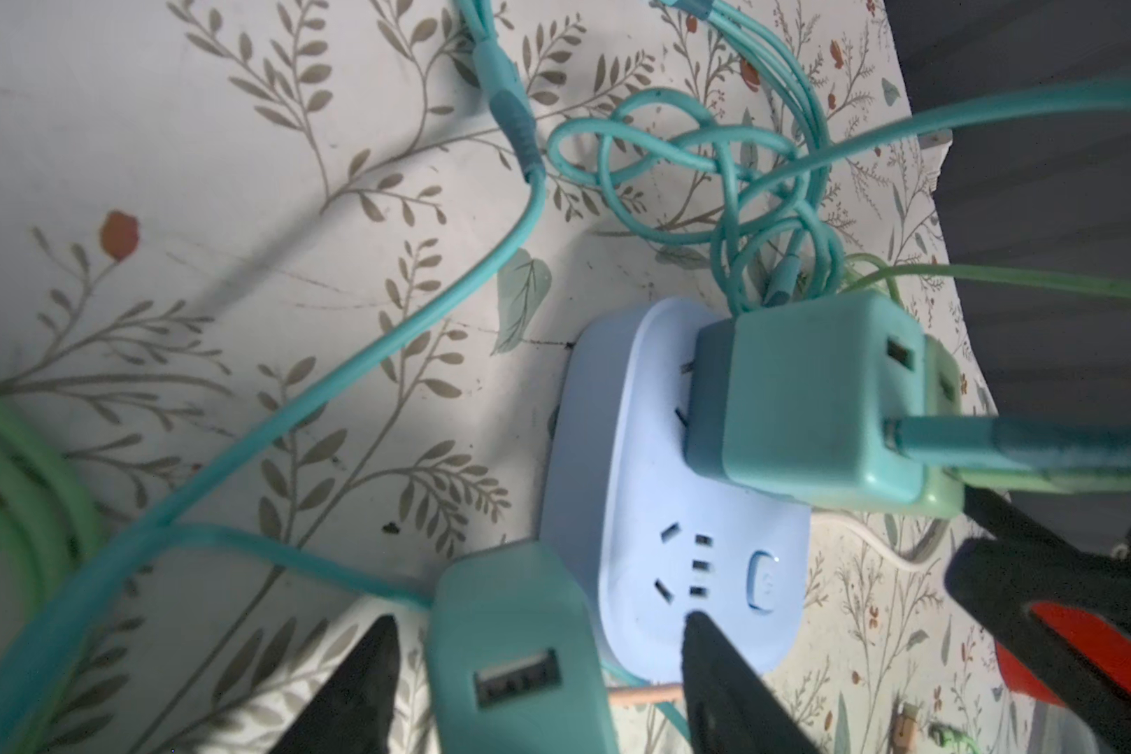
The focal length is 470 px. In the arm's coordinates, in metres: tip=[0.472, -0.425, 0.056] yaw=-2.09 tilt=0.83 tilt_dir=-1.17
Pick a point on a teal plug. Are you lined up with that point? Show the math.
Teal plug: at (513, 662)
Spot straight below the gripper: (535, 643)
Error right in the image ≈ -0.010 m
Error up in the image ≈ 0.002 m
Image right, in the arm's axes = (cos(yaw), sin(yaw)) = (cos(-2.09), sin(-2.09)) = (-0.496, -0.868)
Image up, in the arm's axes = (-sin(yaw), cos(yaw)) = (0.868, -0.496)
Move = error right · image right + error up · image up = -0.010 · (-0.496, -0.868) + 0.002 · (0.868, -0.496) = (0.007, 0.008) m
New position = tip + move = (0.472, -0.425) + (0.007, 0.008) = (0.479, -0.417) m
Length of the move = √(0.007² + 0.008²) = 0.011 m
Lined up (within 0.02 m)? 0.011 < 0.02, so yes
